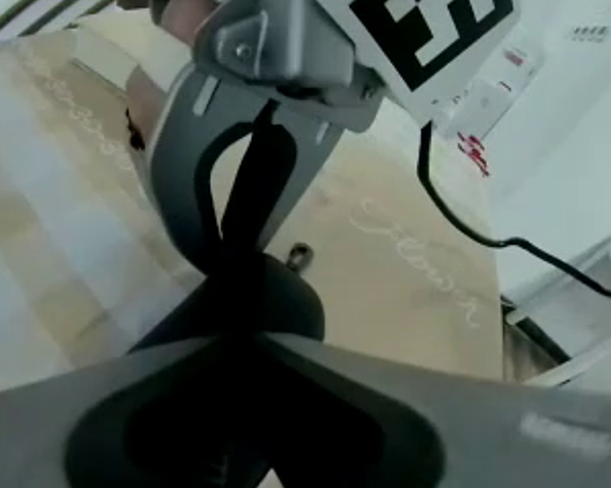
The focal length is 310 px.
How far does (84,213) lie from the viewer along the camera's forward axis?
6.17 inches

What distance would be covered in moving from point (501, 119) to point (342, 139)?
221.1 cm

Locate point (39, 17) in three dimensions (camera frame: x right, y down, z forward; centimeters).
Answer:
(-159.4, -135.7, 110.7)

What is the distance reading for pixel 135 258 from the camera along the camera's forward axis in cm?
16.2

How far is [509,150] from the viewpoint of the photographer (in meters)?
1.730

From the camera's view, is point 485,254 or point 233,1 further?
point 485,254

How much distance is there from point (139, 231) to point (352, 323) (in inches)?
6.03

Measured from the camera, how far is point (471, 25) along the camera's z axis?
105mm

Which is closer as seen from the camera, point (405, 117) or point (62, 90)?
point (62, 90)

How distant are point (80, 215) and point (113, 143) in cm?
7.3

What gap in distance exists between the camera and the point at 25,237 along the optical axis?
129 mm

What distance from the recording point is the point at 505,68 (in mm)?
1859

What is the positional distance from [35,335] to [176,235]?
86 millimetres

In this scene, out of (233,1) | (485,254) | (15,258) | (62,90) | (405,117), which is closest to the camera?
(233,1)

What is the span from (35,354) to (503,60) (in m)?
2.703

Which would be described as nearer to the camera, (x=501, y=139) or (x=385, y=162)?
(x=385, y=162)

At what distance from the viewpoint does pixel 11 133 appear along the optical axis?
0.487 ft

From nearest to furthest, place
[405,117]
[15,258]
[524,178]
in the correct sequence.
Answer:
[15,258] < [405,117] < [524,178]

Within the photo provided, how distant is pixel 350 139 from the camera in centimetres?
38.2

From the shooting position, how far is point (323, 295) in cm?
22.0

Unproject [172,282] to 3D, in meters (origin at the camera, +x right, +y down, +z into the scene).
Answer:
(-0.075, 0.024, 0.167)

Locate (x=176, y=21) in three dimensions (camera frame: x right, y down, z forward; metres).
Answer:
(-0.049, -0.090, 0.096)

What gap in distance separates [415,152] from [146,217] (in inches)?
16.49
